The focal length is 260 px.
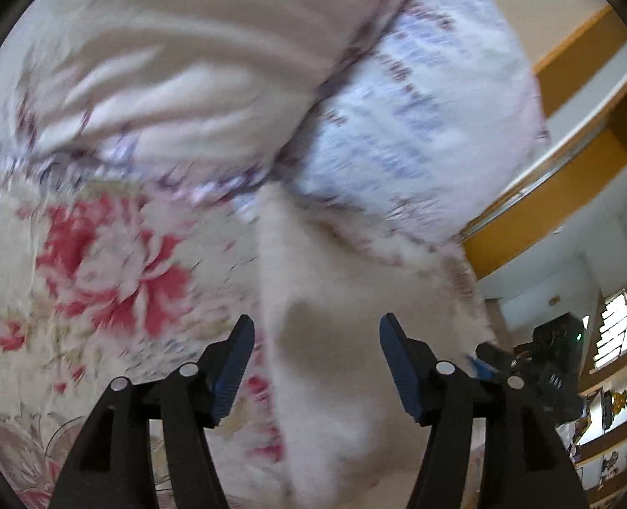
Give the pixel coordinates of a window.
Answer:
[615, 330]

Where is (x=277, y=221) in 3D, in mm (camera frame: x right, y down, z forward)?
(-33, -30, 233)

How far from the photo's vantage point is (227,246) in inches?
7.74

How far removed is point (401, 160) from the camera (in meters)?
0.270

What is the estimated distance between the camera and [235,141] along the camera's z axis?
17.7 centimetres

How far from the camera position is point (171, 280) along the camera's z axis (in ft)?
0.507

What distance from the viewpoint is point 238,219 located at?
21.6 centimetres

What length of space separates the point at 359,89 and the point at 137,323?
273 mm

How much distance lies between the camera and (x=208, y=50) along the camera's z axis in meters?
0.116

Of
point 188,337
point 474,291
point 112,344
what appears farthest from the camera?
point 474,291

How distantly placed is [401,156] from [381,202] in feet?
0.241

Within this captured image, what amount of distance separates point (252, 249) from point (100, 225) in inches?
5.00

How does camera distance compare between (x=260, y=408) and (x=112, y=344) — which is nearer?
(x=112, y=344)

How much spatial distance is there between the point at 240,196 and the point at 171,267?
98 mm

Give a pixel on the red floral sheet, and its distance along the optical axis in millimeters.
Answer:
[104, 268], 125 millimeters

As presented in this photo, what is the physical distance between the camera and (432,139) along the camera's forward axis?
254 millimetres

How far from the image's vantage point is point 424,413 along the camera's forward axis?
6.0 cm

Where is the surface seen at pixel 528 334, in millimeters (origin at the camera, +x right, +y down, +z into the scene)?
(3868, 1444, 3207)

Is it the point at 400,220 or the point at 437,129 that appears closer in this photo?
the point at 437,129
